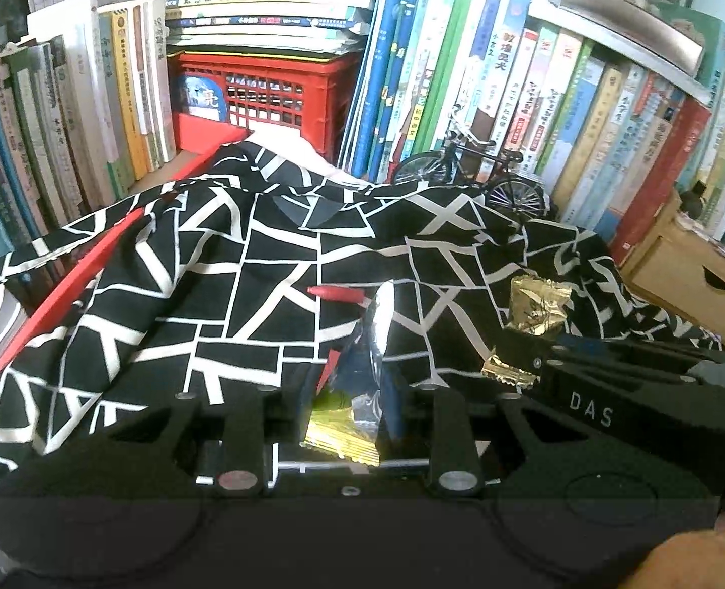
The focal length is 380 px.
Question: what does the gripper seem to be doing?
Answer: picking up a shiny wrapper

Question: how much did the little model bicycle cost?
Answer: i can't tell its price from a photo.

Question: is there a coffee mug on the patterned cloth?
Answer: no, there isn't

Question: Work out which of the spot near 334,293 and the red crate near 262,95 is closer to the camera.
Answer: the spot near 334,293

